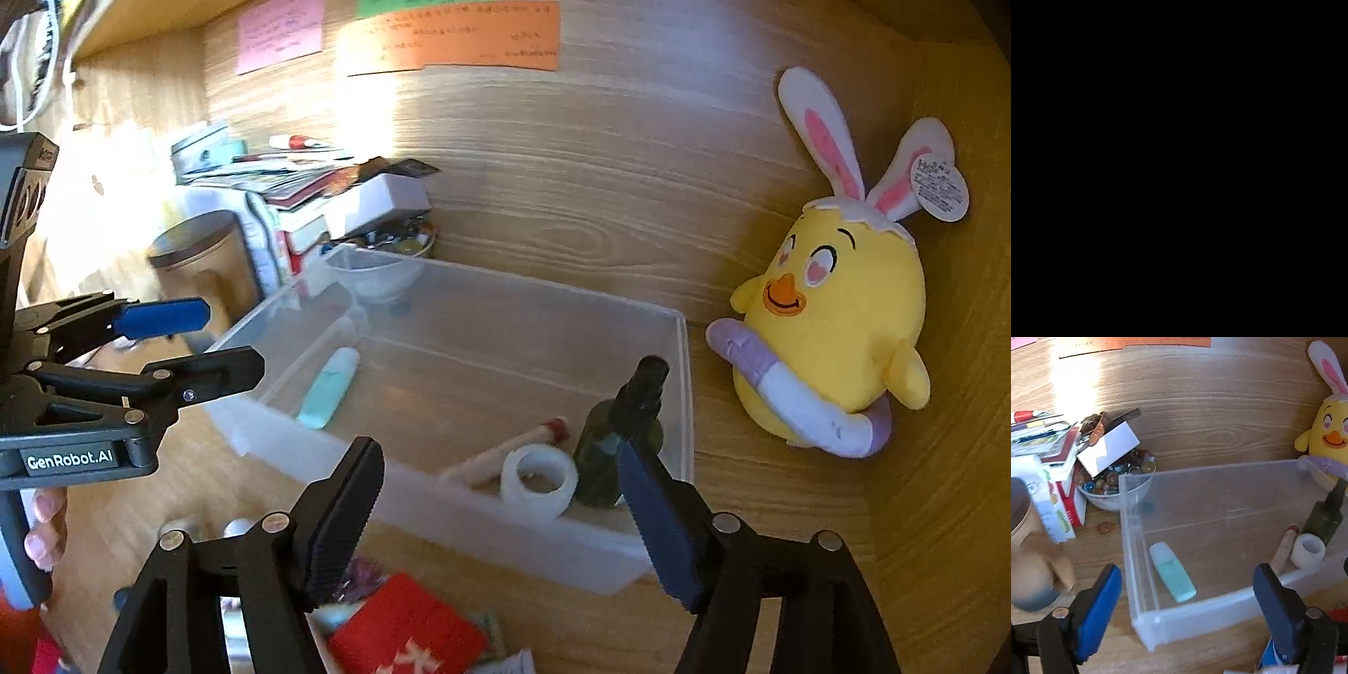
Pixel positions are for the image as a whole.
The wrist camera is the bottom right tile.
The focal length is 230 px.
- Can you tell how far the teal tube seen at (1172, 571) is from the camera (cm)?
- 22 centimetres.
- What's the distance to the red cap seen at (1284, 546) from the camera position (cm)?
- 24 centimetres.
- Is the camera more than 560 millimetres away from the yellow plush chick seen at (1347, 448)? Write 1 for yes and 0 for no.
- 0
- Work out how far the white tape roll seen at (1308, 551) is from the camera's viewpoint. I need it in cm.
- 22 centimetres.
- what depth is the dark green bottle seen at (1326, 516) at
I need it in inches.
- 9 inches.
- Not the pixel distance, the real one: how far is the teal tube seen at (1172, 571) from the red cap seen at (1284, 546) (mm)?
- 131 millimetres.
